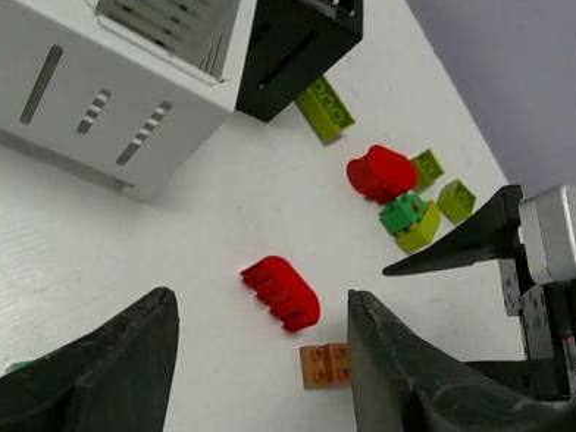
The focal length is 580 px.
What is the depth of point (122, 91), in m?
0.31
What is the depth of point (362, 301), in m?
0.14
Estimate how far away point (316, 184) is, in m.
0.53
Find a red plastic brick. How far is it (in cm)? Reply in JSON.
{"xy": [278, 284], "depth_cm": 42.4}
